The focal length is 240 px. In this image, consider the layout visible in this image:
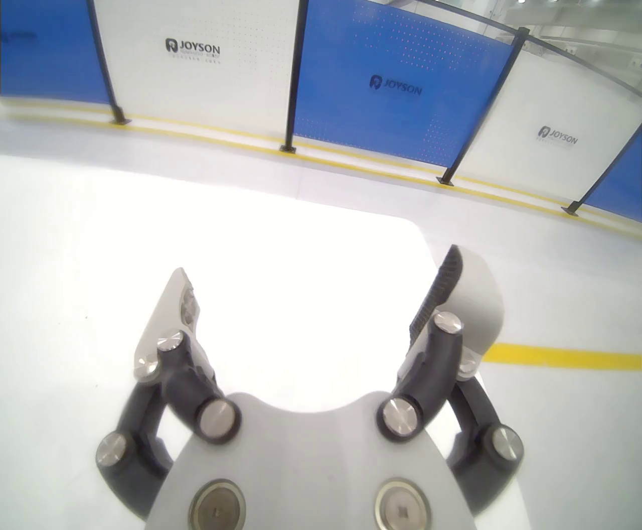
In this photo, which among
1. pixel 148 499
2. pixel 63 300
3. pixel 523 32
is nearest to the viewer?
pixel 148 499

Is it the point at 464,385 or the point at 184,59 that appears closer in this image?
the point at 464,385

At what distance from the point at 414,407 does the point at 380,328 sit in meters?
0.209

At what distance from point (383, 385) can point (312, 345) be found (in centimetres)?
7.4

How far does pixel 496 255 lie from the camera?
1584 mm

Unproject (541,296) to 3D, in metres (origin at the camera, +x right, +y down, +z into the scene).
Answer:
(1.328, 0.255, 1.387)

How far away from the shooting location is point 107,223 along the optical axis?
0.998 feet

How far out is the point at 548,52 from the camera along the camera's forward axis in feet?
4.945

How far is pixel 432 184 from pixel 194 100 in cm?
208.4

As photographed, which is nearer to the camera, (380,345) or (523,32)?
(380,345)

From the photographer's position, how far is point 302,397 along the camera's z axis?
20.1 centimetres

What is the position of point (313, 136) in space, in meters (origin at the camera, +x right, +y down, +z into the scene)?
(-0.050, -0.986, 2.015)

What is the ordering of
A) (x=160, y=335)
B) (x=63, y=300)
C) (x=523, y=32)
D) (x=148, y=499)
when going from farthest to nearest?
(x=523, y=32)
(x=63, y=300)
(x=160, y=335)
(x=148, y=499)

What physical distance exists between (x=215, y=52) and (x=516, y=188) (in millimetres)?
2794

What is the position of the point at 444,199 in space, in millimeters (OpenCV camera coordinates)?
(1035, -451, 1985)

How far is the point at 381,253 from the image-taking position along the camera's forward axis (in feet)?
1.162

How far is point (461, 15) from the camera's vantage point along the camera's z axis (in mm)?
1445

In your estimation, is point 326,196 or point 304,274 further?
point 326,196

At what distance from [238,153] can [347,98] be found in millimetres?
930

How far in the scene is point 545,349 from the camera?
1.133 meters

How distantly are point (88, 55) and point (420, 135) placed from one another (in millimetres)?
2655

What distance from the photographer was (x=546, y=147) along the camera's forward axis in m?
1.940

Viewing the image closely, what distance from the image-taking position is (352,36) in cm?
153.9
